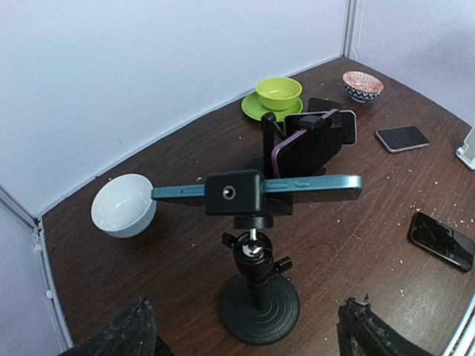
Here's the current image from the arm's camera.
- OK, so which way does the white bowl near <124, 208> need to be slid to line up with the gripper, left or right in this view?
(A) left (B) right
- B
- As pictured, is the light-blue phone near <323, 188> to the left or the right of the gripper fingers?
(A) right (B) left
- A
- Is the white bowl near <124, 208> at a smaller or larger distance from the camera than the light-blue phone near <323, 188>? Select closer or farther.
(A) farther (B) closer
- A
